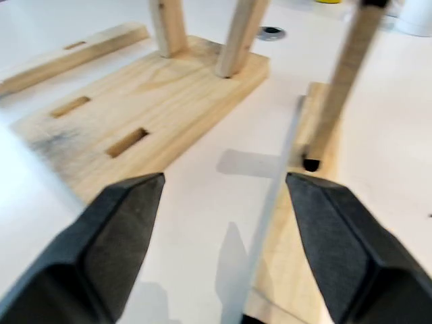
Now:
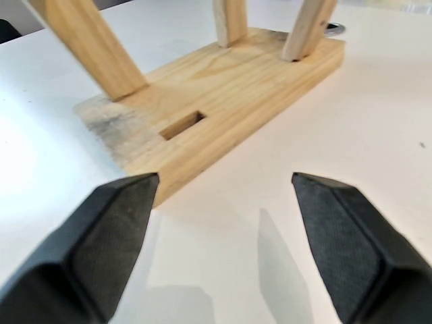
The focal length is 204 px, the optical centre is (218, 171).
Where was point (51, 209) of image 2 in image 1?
[18, 195]
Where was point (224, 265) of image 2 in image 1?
[171, 225]
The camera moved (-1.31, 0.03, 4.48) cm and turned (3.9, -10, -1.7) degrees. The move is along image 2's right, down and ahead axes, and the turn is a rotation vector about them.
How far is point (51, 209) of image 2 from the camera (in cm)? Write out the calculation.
Same point in image 1: (18, 195)
Lens distortion: small
With the camera's turn undone = (18, 195) rotated by (-3.9, 10, 1.7) degrees = (76, 200)
Disparity in x = 76 − 51 = 25 px
Pixels from centre = 76 − 218 = -142 px
Depth = (focal length × move right − pixels from centre × move ahead) ÷ disparity = (204 × (-1.31) − (-142) × 4.48) ÷ 25 = (-267.24 − (-636.16)) ÷ 25 = 368.92 ÷ 25 = 14.8 cm
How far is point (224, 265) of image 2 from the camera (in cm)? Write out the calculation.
Same point in image 1: (171, 225)
Lens distortion: small
With the camera's turn undone = (171, 225) rotated by (-3.9, 10, 1.7) degrees = (205, 238)
Disparity in y = 238 − 265 = -27 px
Pixels from centre = 238 − 171 = 67 px
Depth = (focal length × move down − pixels from centre × move ahead) ÷ disparity = (204 × 0.03 − 67 × 4.48) ÷ (-27) = (6.12 − 300.16) ÷ (-27) = -294.04 ÷ (-27) = 10.9 cm
